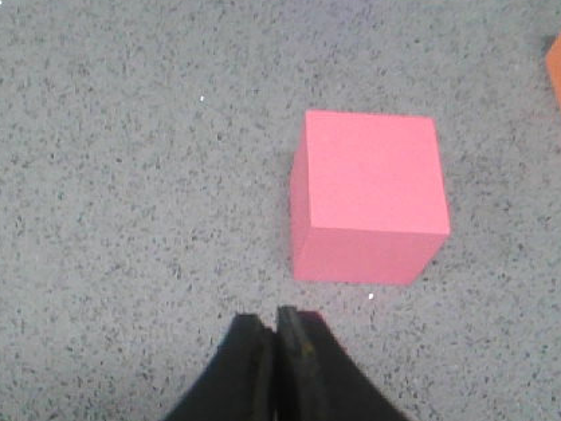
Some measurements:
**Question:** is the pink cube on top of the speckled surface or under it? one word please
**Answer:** on

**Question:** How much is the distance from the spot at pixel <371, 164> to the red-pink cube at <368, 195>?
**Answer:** Close to 1.6 centimetres.

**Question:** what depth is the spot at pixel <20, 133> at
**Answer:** About 34.4 centimetres from the camera.

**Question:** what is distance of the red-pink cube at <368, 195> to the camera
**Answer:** About 28.1 centimetres from the camera.

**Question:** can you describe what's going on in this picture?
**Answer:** a pink cube sits on a grey speckled surface, with part of an orange object showing at the right edge. a dark, blurry shape, maybe part of the gripper, pokes in from the bottom. there's also a faint purplish patch near the top.

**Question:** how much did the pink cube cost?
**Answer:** can't tell from the photo

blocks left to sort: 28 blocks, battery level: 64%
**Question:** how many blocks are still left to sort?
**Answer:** 28 blocks

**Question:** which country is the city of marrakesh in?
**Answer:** morocco

